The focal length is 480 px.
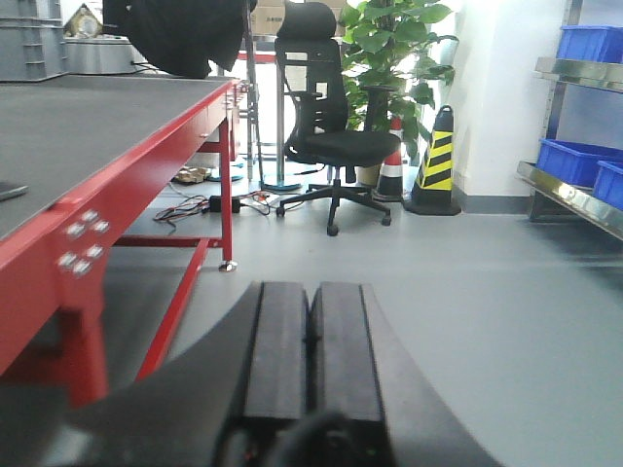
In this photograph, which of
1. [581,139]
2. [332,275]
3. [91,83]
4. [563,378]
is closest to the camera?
[91,83]

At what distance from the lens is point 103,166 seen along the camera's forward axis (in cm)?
74.3

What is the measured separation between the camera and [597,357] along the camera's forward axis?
160.8 centimetres

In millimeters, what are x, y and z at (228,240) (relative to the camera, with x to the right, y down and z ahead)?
(-317, 128, 2121)

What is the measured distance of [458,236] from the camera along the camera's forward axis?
2.572m

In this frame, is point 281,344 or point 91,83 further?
point 91,83

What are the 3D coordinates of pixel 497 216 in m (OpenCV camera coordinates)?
(1.177, 0.028, 2.878)

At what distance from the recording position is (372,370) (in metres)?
0.089

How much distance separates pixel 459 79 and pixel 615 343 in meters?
1.811

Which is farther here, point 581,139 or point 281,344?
point 581,139

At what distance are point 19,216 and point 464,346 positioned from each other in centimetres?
148.5

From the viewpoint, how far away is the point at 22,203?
1.867 ft

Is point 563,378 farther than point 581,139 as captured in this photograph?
No

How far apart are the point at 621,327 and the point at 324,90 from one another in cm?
182.6

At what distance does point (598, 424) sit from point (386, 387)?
1.581 m

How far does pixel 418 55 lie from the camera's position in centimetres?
307.6

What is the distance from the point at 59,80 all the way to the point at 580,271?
219.8 cm

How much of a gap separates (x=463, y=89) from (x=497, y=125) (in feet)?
1.127

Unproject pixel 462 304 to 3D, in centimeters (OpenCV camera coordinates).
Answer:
(64.3, 36.5, 191.0)

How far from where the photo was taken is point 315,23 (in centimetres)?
260.4

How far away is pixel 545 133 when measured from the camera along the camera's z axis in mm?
2668

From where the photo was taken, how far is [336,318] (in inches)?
4.09

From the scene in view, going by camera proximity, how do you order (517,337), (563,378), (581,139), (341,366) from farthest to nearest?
(581,139)
(517,337)
(563,378)
(341,366)
